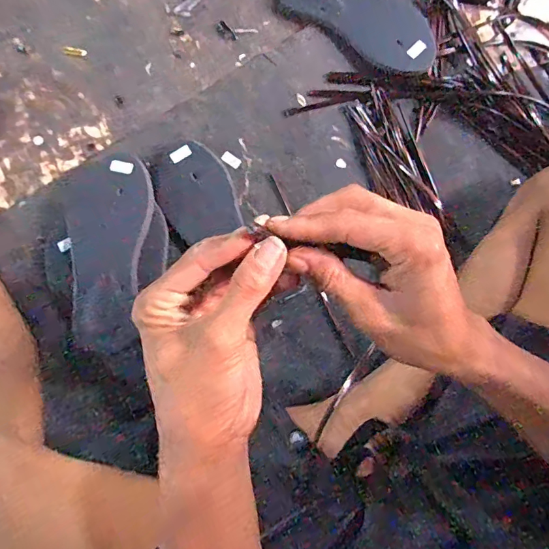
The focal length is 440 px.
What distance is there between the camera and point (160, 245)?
555mm

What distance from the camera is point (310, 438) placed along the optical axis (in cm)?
49.1

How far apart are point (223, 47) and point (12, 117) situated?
0.296 m

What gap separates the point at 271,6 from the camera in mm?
556

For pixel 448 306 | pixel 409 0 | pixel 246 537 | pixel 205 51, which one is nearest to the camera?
pixel 448 306

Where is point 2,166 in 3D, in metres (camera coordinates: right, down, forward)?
(-0.354, -0.150, 0.627)

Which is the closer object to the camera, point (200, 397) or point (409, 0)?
point (200, 397)

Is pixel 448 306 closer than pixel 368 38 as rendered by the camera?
Yes

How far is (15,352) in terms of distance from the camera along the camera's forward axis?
0.570 meters

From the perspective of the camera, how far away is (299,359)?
1.798 feet

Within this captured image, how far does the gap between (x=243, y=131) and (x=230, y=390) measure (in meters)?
0.384

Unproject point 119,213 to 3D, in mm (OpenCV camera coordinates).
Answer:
(-179, -78, 551)

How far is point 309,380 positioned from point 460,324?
0.291 m

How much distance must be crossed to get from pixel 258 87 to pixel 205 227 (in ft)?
0.652

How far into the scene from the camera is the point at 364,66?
0.519m

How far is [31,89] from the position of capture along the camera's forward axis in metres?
0.610

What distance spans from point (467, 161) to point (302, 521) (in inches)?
17.49

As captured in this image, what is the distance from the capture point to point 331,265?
0.270 meters

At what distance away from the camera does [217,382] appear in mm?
268

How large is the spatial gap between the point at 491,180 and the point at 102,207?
0.486 metres

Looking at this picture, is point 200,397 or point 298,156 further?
point 298,156

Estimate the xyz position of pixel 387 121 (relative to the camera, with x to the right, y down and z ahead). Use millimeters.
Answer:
(144, -194, 512)

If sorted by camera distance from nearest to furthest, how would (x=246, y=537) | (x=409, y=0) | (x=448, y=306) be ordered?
1. (x=448, y=306)
2. (x=246, y=537)
3. (x=409, y=0)
